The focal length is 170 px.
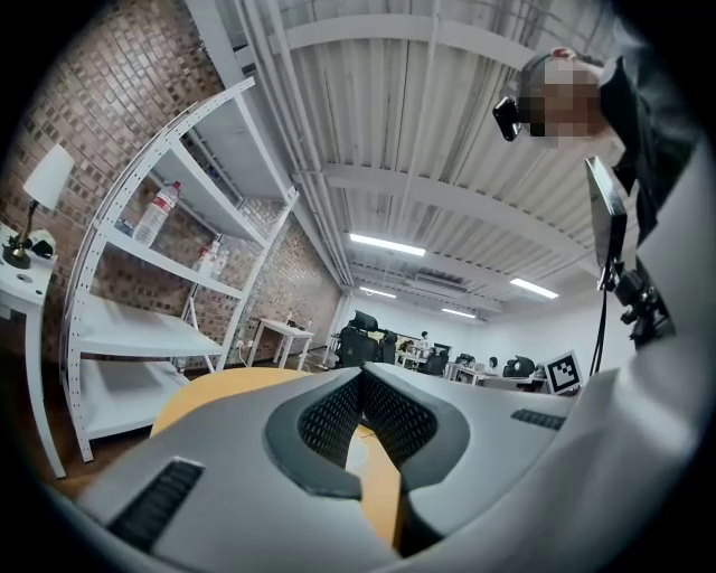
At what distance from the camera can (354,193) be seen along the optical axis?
232.9cm

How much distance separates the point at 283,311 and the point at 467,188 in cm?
321.5

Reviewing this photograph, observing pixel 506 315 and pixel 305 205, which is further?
pixel 506 315

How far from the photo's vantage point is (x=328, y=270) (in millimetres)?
4169

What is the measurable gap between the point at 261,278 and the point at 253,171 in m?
1.314

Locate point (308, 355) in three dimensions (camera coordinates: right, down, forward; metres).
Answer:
(-1.158, 1.526, 3.505)

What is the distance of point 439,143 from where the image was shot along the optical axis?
1329 mm

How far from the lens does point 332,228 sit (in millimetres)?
2700

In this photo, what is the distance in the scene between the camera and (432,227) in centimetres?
246.6

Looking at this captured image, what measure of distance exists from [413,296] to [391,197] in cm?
305.6

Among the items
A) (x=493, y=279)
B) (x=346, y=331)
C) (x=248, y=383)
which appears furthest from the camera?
(x=493, y=279)

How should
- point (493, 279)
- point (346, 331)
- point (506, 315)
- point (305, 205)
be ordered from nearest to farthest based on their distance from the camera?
point (346, 331), point (305, 205), point (493, 279), point (506, 315)

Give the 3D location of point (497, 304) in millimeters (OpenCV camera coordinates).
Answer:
(3863, 518, 3998)

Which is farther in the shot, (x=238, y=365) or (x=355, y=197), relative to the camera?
(x=355, y=197)

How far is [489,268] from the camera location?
299.2 centimetres

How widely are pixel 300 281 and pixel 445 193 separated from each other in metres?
2.623

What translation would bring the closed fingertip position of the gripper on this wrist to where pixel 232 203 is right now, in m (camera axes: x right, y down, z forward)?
(-1.170, -0.812, 1.112)

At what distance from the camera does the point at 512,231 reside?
1.606m

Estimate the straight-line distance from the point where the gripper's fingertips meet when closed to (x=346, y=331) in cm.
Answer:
133.8

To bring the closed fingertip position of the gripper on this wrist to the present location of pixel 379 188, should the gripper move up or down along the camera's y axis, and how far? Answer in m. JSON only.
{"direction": "up", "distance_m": 1.181}

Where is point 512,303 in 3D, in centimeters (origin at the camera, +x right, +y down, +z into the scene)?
(420.7, 47.5, 372.0)

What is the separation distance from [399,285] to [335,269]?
70.62 inches

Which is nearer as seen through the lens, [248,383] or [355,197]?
[248,383]

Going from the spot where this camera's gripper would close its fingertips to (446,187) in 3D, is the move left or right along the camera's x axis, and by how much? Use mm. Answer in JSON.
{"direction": "right", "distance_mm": 999}

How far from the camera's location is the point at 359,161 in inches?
69.98

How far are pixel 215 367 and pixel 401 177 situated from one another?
3005 mm

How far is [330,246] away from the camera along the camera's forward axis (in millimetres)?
3322
